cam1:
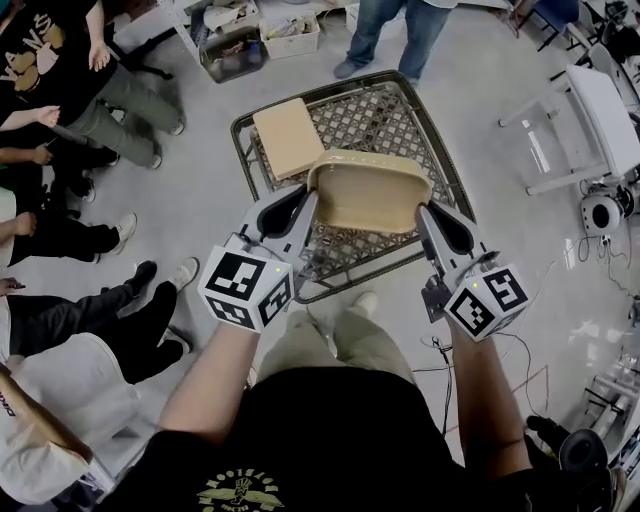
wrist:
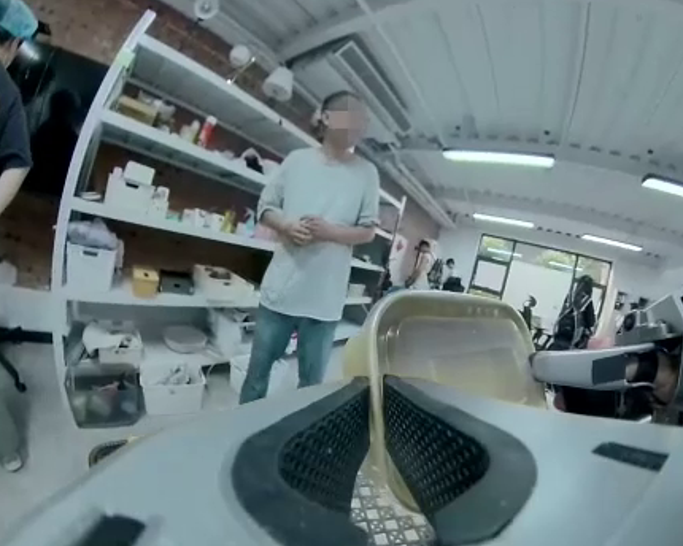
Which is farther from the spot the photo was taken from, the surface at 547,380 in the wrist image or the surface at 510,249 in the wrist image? The surface at 510,249 in the wrist image, I'd say.
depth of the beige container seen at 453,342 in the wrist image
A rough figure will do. The beige container seen at 453,342 in the wrist image sits about 0.2 m away.
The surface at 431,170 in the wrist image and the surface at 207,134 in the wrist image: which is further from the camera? The surface at 431,170 in the wrist image is further away.
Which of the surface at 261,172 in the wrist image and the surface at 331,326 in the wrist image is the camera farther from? The surface at 261,172 in the wrist image is farther.
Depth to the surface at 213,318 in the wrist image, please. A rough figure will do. I'd say 1.6 m.
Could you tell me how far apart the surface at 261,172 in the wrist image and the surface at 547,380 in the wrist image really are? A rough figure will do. It's about 1.8 m.
